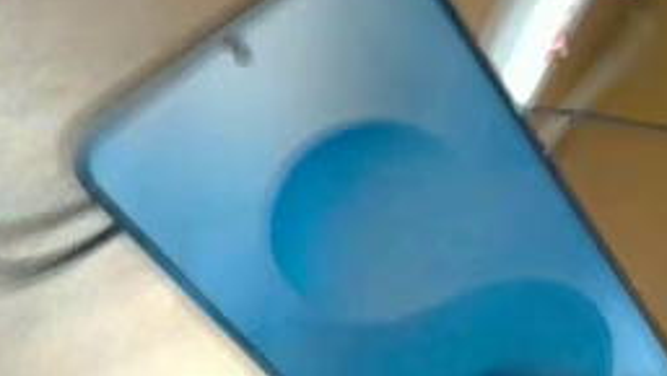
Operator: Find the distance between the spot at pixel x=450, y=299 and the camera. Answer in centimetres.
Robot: 18.2 centimeters
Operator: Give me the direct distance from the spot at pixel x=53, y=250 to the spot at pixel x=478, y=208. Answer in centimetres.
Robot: 14.3 centimeters
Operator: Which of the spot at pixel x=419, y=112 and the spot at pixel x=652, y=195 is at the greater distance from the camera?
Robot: The spot at pixel x=652, y=195
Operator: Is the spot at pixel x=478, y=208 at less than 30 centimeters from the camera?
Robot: Yes
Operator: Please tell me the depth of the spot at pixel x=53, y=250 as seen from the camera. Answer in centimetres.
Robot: 26.5 centimeters
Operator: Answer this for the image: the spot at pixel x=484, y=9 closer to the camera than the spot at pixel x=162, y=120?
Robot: No
